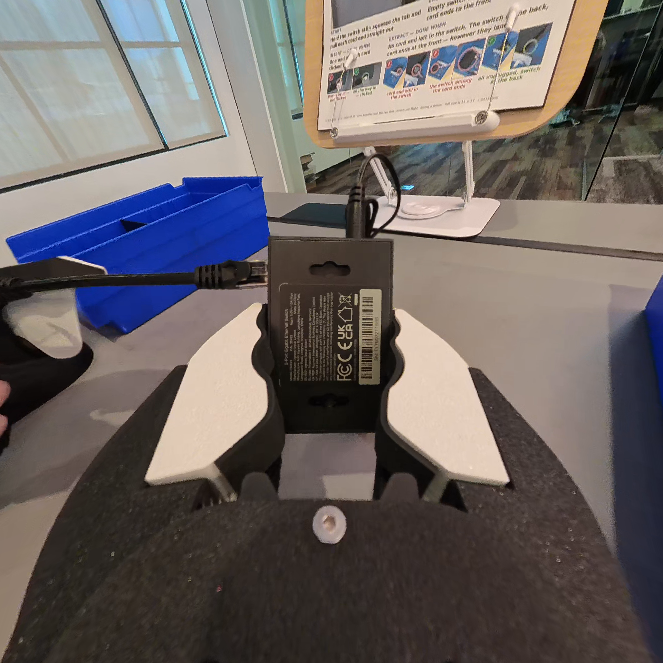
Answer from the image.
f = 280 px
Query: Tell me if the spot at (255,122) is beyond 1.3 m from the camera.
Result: Yes.
